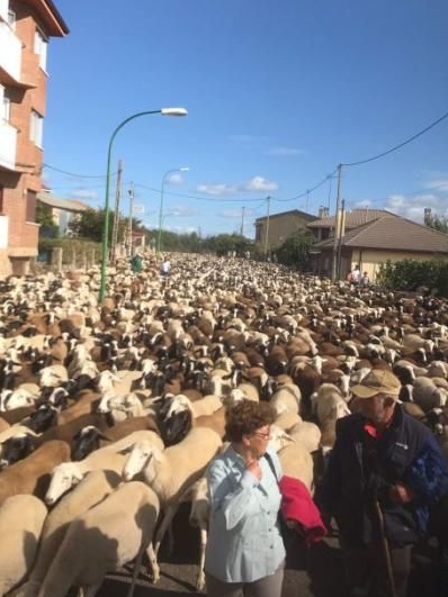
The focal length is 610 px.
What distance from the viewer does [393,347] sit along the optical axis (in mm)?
15888

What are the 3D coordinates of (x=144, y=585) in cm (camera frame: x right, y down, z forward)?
(-70, 253, 551)

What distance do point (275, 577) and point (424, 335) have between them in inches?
599

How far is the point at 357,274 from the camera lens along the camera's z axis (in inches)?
1608

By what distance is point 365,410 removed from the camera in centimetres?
432

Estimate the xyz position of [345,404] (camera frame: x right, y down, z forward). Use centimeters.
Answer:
(185, 161, 938)

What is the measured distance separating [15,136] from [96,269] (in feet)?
43.4

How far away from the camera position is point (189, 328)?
58.5ft

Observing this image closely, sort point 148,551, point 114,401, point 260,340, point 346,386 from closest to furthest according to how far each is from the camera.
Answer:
point 148,551 < point 114,401 < point 346,386 < point 260,340

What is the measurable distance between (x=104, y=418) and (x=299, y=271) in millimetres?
55837

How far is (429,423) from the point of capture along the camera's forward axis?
8.29 metres

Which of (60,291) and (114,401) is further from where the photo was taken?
(60,291)

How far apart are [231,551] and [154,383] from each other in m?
7.44

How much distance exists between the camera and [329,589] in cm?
546

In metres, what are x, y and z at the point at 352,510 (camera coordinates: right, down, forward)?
(0.88, 1.46, 4.24)

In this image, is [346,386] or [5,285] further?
[5,285]

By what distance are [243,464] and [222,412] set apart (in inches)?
207

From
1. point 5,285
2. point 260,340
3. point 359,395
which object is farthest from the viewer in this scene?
point 5,285

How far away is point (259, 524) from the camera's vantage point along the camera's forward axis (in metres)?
3.44

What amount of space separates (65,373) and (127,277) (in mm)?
21811

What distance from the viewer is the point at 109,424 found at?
8.62 meters

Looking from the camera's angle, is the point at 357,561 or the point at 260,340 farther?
the point at 260,340

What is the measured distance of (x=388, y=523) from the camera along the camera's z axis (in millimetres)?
4138
